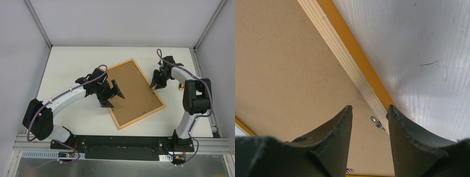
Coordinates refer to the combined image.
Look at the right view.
Input: In which direction and by how much should the end effector translate sideways to align with the brown backing board seen at 270,65? Use centimetres. A rough figure will do. Format: JSON Count left as positive.
Output: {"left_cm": 12}
Input: Would the brown backing board seen at 270,65 remain out ahead of the end effector after it moves 12 cm forward? Format: JSON
Output: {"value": false}
